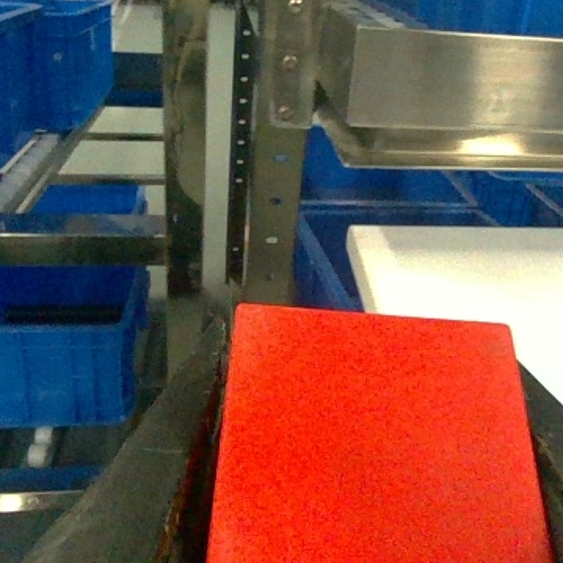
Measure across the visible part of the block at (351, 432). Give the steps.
True size ~ 3.4 cm
Edge pixels: (220, 432), (530, 432)
Apparent size = 530 - 220 = 310 px
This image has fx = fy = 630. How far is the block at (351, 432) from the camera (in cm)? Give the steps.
Distance = focal length * true size / apparent size = 630 * 3.4 / 310 = 6.9 cm
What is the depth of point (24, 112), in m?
0.81
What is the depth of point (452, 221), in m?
1.10
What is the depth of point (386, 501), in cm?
6.6
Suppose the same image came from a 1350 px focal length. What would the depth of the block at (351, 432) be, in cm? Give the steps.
Distance = focal length * true size / apparent size = 1350 * 3.4 / 310 = 14.8 cm
